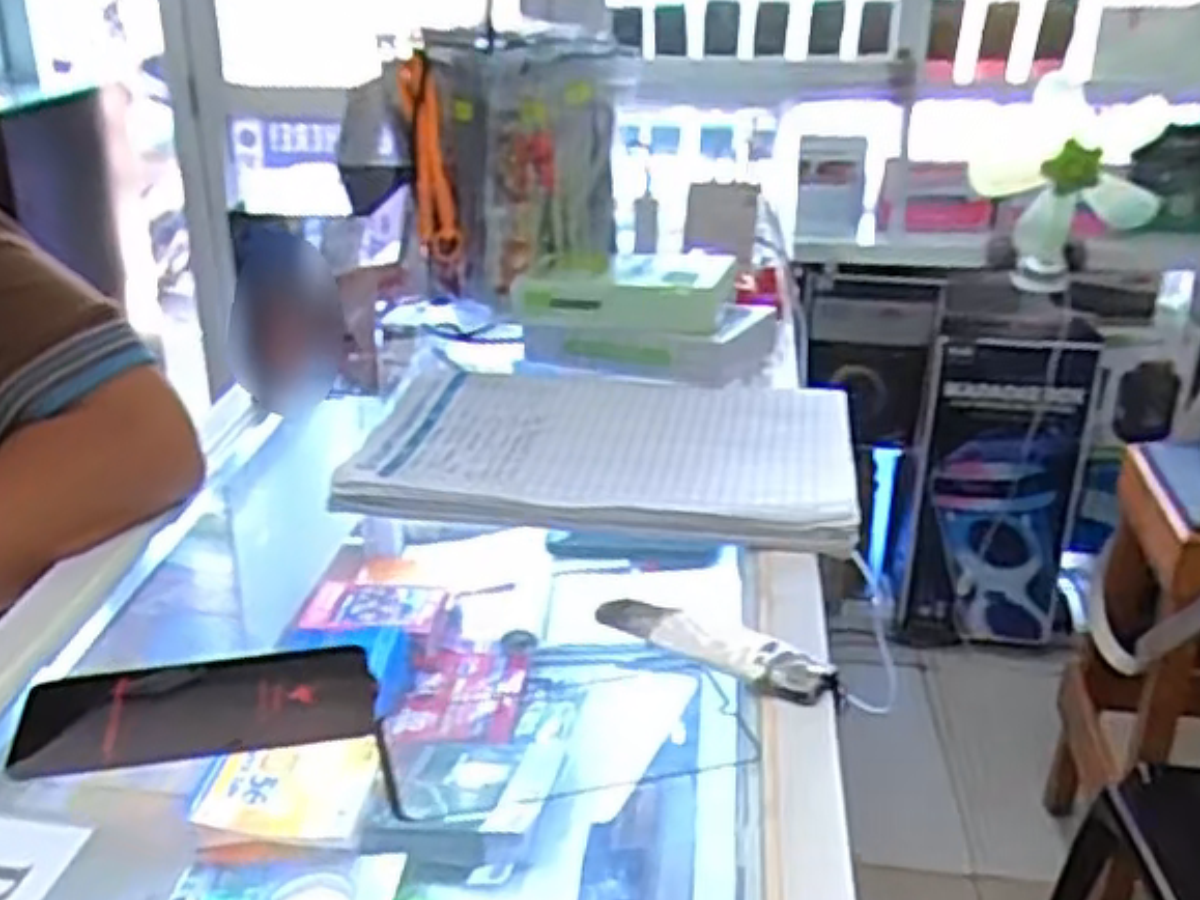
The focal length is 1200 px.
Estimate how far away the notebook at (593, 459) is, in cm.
75.1
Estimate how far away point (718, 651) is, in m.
0.553
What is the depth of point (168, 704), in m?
0.537
